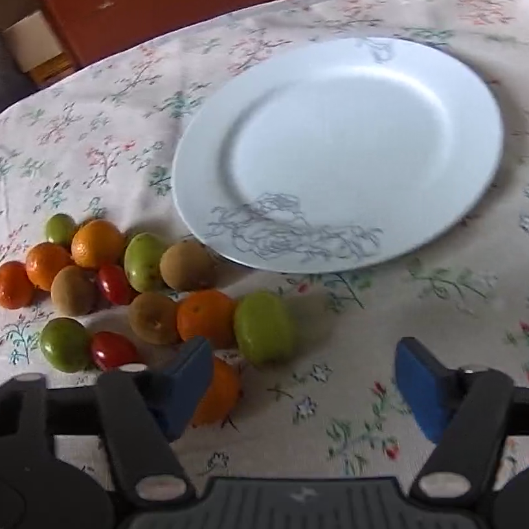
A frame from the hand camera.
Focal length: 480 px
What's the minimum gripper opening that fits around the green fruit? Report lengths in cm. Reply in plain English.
The green fruit is approximately 2.8 centimeters in width.
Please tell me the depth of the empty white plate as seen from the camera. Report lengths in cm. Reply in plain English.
The picture puts the empty white plate at a depth of 29.0 centimeters.
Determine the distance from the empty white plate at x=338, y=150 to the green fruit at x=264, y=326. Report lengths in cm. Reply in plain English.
The straight-line distance between the empty white plate and the green fruit is 12.8 centimeters.
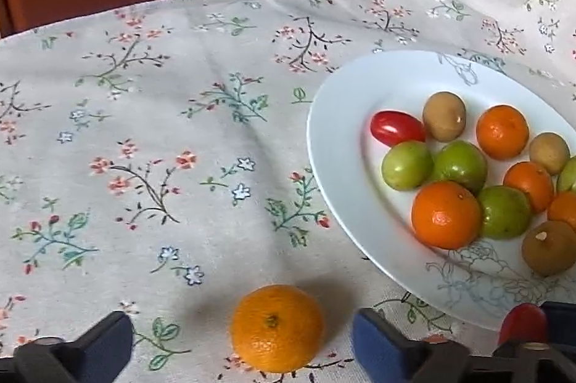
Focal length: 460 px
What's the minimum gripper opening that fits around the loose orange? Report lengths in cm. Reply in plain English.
The loose orange is approximately 3.4 centimeters in width.
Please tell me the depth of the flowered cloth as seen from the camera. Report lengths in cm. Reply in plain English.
The picture puts the flowered cloth at a depth of 22.1 centimeters.
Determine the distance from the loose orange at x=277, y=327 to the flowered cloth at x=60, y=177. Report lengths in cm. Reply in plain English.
The straight-line distance between the loose orange and the flowered cloth is 13.7 centimeters.
